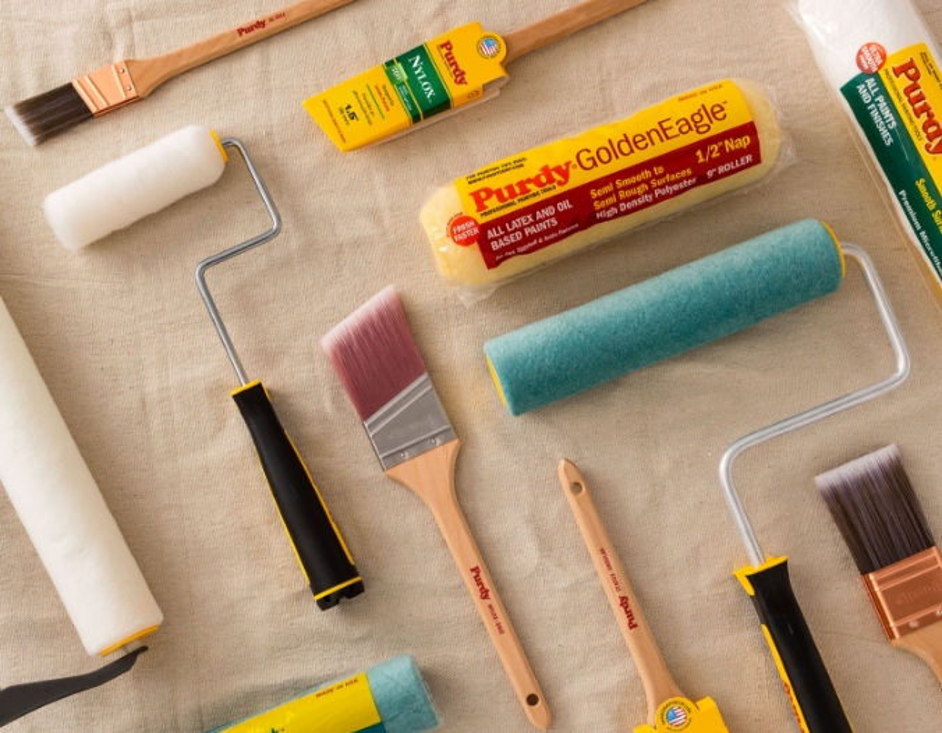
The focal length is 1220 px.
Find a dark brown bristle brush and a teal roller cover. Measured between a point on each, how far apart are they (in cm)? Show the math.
Dark brown bristle brush: at (891, 549), depth ~ 77.5 cm
Teal roller cover: at (665, 317), depth ~ 75.9 cm
Gap in the image plane ~ 20.7 cm
Depth gap = 77.5 - 75.9 = 1.6 cm
Straight-line distance = sqrt(gap in the image plane**2 + depth gap**2) = sqrt(20.7**2 + 1.6**2) = 20.8 cm
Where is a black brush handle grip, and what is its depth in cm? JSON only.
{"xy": [300, 503], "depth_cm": 76.6}
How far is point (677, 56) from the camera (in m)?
0.804
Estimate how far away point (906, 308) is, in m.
0.797
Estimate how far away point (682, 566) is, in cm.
79.0
